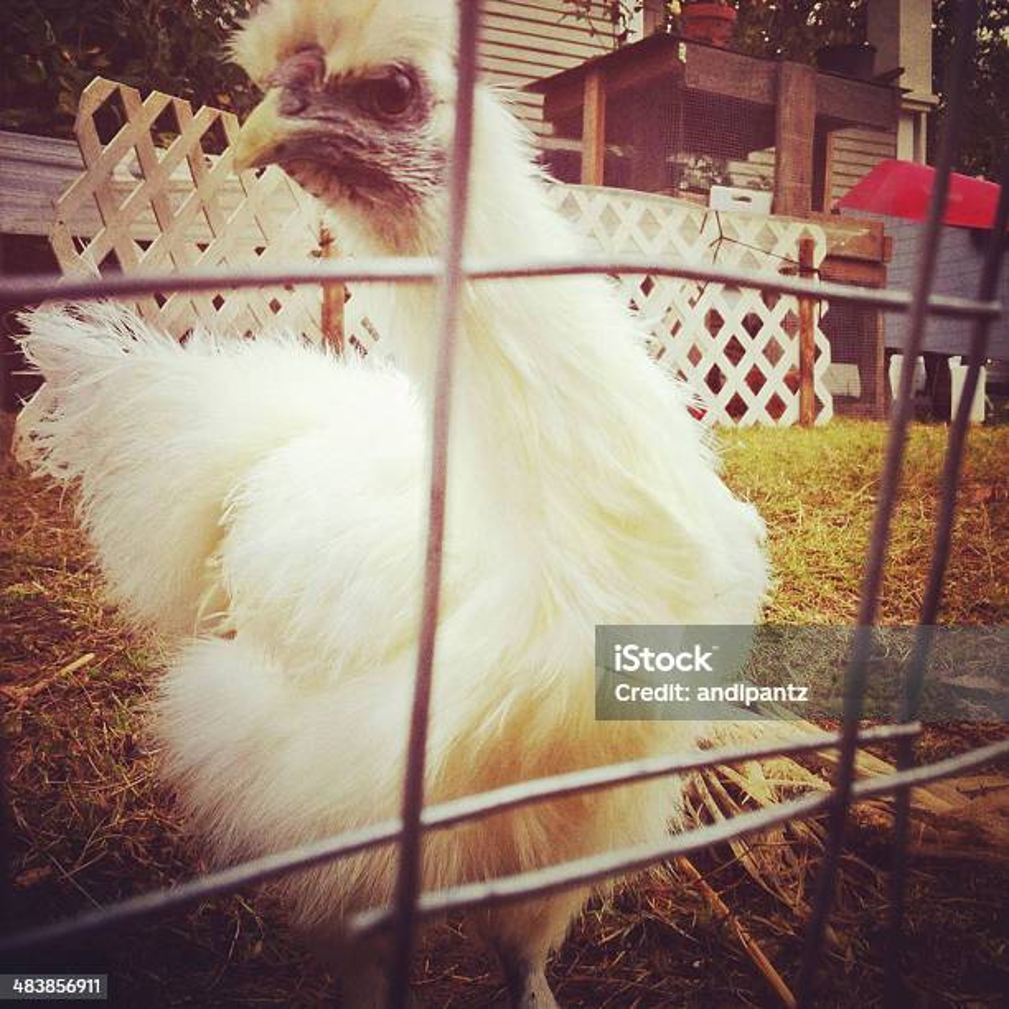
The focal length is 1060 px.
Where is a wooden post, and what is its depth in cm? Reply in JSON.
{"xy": [807, 340], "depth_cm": 312.9}
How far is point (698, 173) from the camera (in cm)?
446.6
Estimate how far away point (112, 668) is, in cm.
187.2
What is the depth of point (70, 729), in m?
1.72
